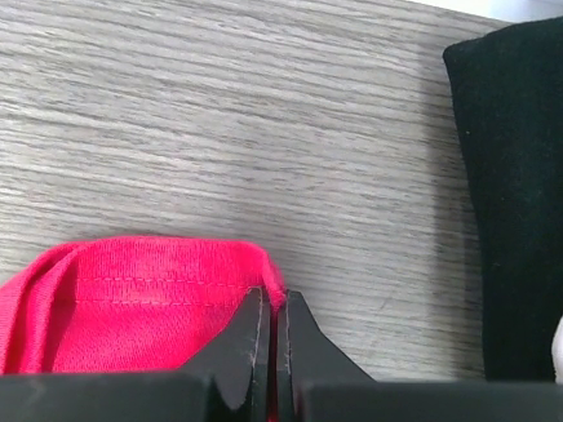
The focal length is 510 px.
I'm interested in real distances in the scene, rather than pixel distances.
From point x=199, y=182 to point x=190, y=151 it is one centimetre.
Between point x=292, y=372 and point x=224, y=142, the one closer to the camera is point x=292, y=372.
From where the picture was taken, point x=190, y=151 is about sixteen centimetres away.
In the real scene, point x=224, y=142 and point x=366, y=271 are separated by six centimetres, point to point.
